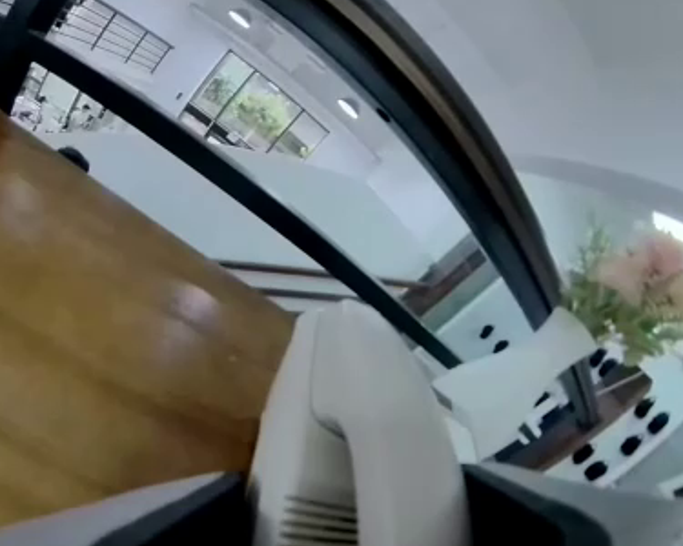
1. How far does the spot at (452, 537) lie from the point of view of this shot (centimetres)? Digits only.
5.5
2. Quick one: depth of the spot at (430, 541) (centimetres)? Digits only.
5.3
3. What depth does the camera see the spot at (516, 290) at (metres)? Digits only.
0.498
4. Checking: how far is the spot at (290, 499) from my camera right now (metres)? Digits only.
0.069
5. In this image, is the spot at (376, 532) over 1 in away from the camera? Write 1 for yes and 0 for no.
1
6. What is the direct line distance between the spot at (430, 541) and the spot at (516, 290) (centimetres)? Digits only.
55.1
